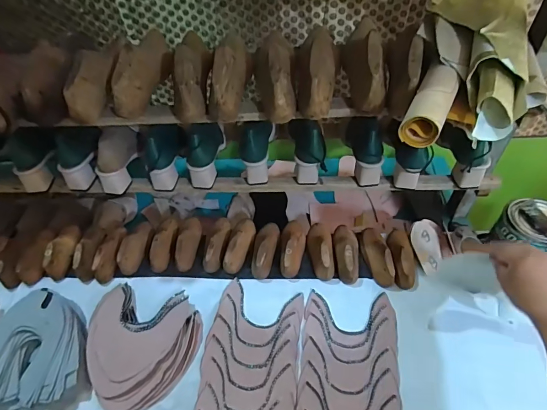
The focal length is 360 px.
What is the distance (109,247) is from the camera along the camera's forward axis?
2.539 feet

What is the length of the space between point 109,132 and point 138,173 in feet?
0.442

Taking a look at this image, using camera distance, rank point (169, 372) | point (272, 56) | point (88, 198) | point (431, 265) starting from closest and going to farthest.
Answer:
1. point (272, 56)
2. point (169, 372)
3. point (431, 265)
4. point (88, 198)

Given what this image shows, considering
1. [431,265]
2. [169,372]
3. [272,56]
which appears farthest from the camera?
[431,265]

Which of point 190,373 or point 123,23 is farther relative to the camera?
point 123,23

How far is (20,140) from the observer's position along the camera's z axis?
0.742m

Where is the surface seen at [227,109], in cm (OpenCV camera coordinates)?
(-7.4, -15.5, 58.5)

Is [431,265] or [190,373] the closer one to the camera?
[190,373]

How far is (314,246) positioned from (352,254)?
0.086 m

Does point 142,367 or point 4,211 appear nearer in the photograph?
point 142,367

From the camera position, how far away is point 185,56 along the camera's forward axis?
61.9 cm

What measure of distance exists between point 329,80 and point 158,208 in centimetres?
66.7

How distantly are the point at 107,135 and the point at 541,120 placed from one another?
1155 mm

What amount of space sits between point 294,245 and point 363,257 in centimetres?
15.0

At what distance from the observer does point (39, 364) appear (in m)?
0.634

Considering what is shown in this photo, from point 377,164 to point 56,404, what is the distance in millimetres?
731

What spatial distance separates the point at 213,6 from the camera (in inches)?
32.22

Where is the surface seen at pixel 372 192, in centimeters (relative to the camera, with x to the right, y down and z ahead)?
(29.2, -3.6, 106.6)

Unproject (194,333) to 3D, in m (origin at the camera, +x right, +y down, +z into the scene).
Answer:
(-0.149, 0.242, 0.680)

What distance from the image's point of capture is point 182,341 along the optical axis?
66.0 centimetres

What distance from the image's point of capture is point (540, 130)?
3.474ft

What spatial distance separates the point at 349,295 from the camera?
72.0cm

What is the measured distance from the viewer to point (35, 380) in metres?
0.622
